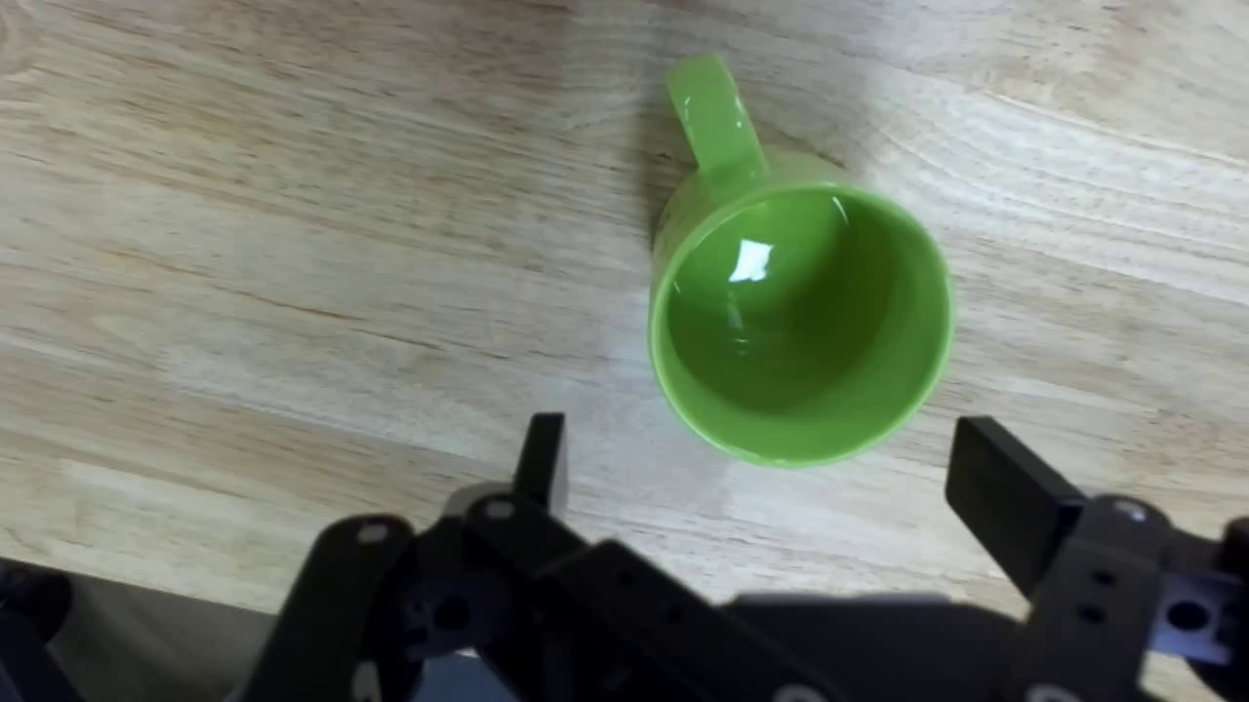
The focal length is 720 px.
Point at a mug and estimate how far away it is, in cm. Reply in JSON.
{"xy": [799, 313], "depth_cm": 28.7}
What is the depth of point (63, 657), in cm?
133.0
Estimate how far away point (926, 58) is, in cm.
25.9
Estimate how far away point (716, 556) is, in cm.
35.1
